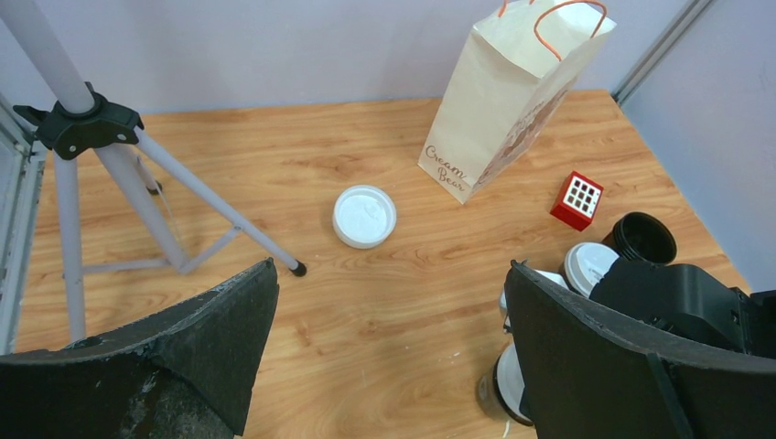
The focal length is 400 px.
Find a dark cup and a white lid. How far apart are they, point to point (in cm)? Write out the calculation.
Dark cup: pixel (640, 238), depth ≈ 60.9 cm
White lid: pixel (364, 209), depth ≈ 59.1 cm
Gap in the image plane ≈ 42.7 cm
Depth gap = 60.9 - 59.1 = 1.8 cm
Straight-line distance = √(gap in the image plane² + depth gap²) = √(42.7² + 1.8²) = 42.7 cm
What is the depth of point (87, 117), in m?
0.277
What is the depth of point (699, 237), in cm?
74.8
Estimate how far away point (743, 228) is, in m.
0.754
